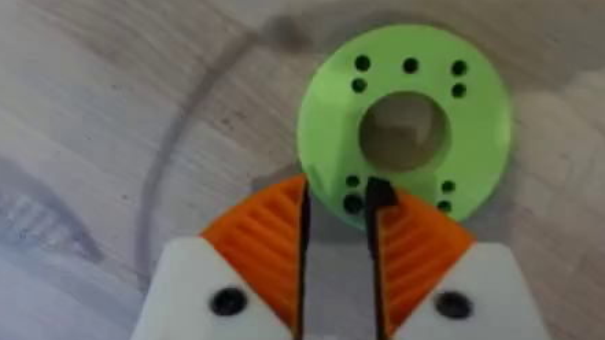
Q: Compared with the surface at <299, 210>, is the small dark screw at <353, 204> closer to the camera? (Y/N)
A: N.
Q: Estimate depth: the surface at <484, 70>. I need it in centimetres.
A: Approximately 19.3cm.
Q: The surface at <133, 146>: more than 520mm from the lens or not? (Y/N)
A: N.
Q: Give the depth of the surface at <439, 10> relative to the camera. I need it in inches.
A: Approximately 8.2in.
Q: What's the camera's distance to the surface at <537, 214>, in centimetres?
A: Approximately 22.4cm.
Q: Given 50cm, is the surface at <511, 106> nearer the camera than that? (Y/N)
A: Y.
